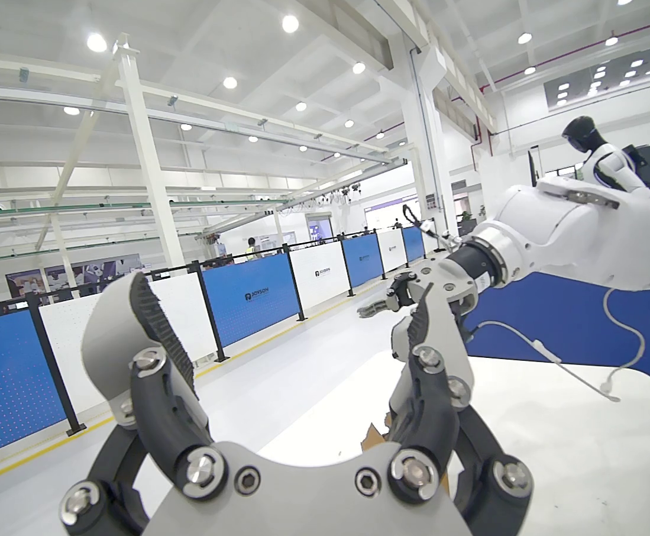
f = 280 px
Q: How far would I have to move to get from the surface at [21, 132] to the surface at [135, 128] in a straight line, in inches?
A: ~159.4in
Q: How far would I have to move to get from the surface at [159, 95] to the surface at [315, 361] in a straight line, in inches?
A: ~159.5in
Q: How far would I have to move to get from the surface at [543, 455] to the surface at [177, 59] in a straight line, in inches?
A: ~267.0in
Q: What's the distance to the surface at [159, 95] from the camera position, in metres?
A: ~3.727m
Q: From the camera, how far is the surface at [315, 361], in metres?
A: ~2.468m
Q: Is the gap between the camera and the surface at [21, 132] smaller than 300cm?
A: No
